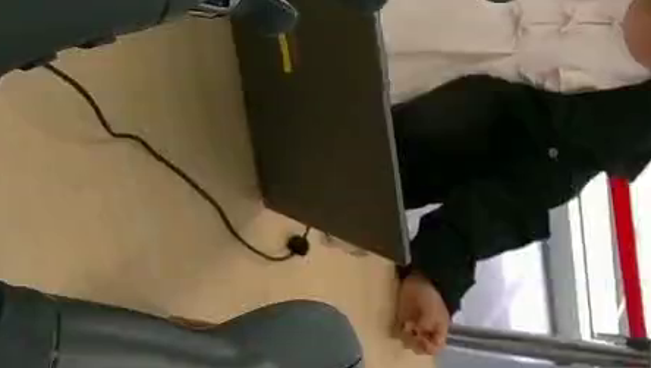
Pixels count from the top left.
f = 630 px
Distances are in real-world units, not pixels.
d(the spot at (x=530, y=144), the spot at (x=522, y=154)): 1.8 cm.
d(the spot at (x=625, y=18), the spot at (x=640, y=2)): 2.6 cm.
d(the spot at (x=619, y=150), the spot at (x=525, y=172)): 12.9 cm.
camera depth of the spot at (x=626, y=28): 76.7 cm.
camera depth of the spot at (x=640, y=2): 75.4 cm.
the spot at (x=522, y=154) depth (from camera): 86.8 cm.
